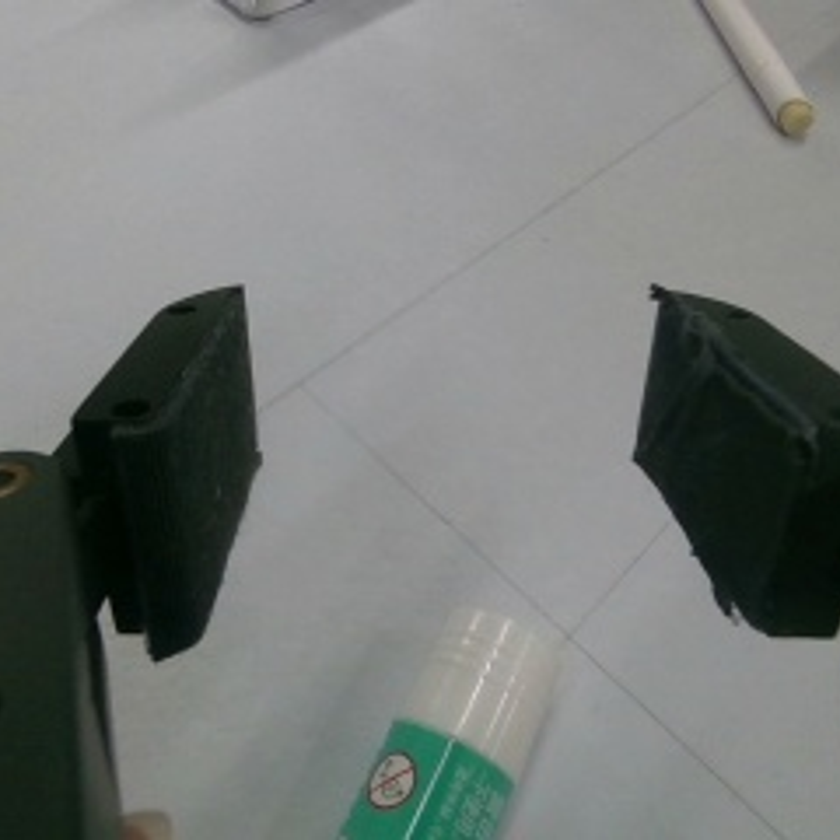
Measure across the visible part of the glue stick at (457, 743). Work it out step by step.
Real size ≈ 2.3 cm
Endpoints: (400, 717), (518, 771)
Size in the image = sqrt((518 - 400)^2 + (771 - 717)^2) = 130 px
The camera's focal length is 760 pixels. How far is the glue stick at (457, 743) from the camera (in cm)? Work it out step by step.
Distance = focal length * real size / size in the image = 760 * 2.3 / 130 = 13.4 cm
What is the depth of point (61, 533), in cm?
7.0
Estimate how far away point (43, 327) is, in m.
0.205
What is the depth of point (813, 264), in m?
0.244
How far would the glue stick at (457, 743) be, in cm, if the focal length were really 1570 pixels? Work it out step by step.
Distance = focal length * real size / size in the image = 1570 * 2.3 / 130 = 27.8 cm
